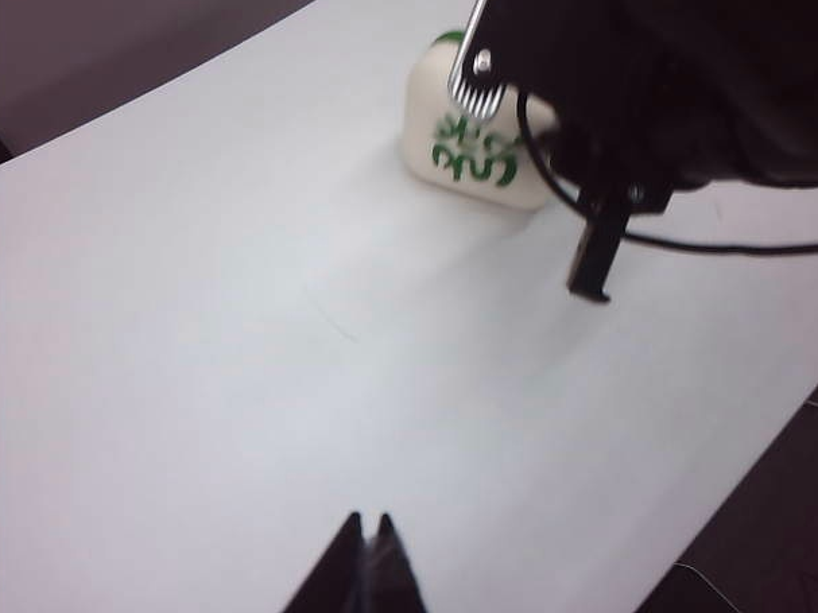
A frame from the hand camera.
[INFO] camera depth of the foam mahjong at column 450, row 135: 348mm
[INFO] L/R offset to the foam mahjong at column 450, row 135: Right by 20mm
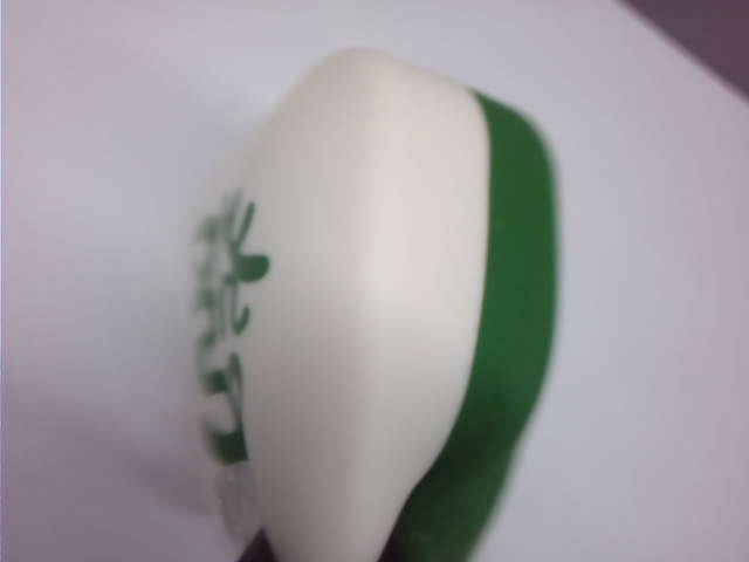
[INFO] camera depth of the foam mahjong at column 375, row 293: 76mm
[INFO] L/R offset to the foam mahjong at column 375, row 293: Right by 8mm
